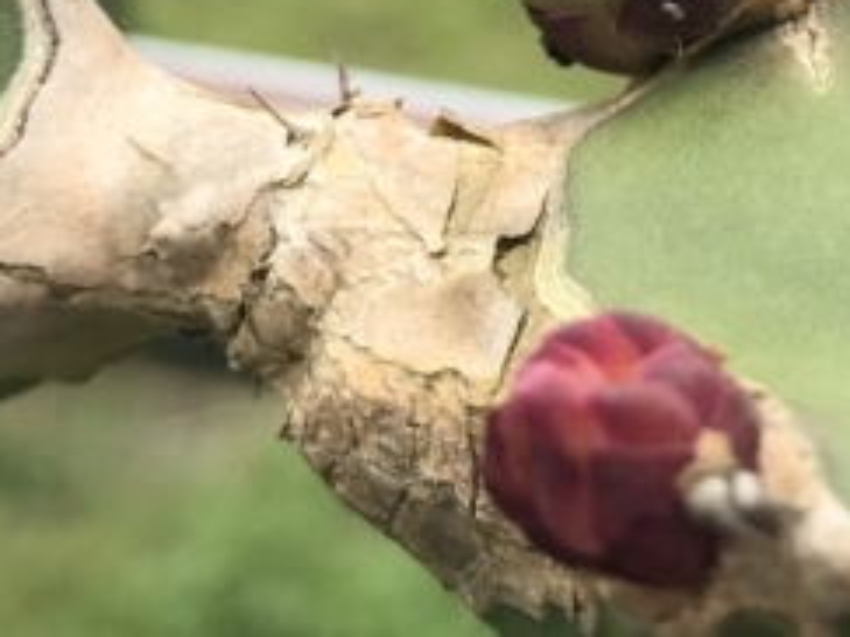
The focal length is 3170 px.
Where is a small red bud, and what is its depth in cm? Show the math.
Pixel: (613, 446)
Opposite edges: (596, 568), (634, 316)
Size in pixels = sqrt((634 - 596)^2 + (568 - 316)^2) = 255 px
Real size ≈ 1.3 cm
Depth = focal length * real size / size in pixels = 3170 * 1.3 / 255 = 16.2 cm
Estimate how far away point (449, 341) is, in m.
0.192
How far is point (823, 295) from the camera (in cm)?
18.8
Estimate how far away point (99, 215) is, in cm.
20.8
